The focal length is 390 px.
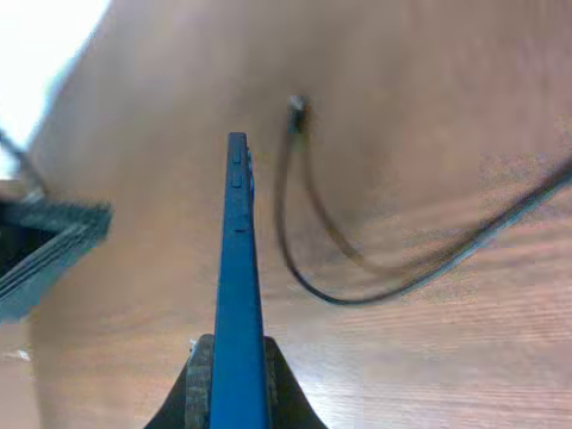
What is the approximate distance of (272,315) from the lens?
0.996 feet

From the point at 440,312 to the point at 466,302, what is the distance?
0.01 metres

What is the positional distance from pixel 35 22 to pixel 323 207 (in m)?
0.48

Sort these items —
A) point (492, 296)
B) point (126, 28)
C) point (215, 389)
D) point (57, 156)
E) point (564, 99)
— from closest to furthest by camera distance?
point (215, 389) < point (564, 99) < point (492, 296) < point (126, 28) < point (57, 156)

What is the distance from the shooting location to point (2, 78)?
1.800 feet

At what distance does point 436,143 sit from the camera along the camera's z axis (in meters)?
0.22

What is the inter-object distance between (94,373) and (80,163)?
0.32 m

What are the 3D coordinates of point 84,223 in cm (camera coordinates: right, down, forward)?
(-9.9, 0.4, 18.1)

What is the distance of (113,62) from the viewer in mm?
473

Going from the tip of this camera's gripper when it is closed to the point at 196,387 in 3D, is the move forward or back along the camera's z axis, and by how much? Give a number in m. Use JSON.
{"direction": "back", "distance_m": 0.029}

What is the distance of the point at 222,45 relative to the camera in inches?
13.06

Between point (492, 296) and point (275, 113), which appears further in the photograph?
point (275, 113)

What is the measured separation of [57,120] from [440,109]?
0.64 meters

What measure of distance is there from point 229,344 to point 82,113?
0.59 metres

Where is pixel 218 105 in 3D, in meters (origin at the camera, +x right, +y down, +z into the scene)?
(-0.060, -0.097, 0.338)

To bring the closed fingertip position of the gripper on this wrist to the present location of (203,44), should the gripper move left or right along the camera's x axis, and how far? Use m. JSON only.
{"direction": "left", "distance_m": 0.067}

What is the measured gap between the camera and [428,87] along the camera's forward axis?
0.22 m

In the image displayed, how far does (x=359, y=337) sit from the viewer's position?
0.25 metres

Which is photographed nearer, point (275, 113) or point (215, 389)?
point (215, 389)

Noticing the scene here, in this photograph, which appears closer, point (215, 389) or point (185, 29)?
point (215, 389)

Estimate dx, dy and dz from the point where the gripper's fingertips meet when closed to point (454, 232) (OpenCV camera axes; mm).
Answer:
(98, -25, 119)

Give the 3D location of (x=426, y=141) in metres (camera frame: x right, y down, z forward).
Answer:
(0.076, -0.040, 0.222)

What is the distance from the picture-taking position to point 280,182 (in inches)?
11.53

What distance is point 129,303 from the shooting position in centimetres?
46.8

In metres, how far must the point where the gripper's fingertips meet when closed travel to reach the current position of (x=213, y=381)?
0.03

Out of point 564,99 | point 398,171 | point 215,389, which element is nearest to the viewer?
point 215,389

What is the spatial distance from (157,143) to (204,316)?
0.19 meters
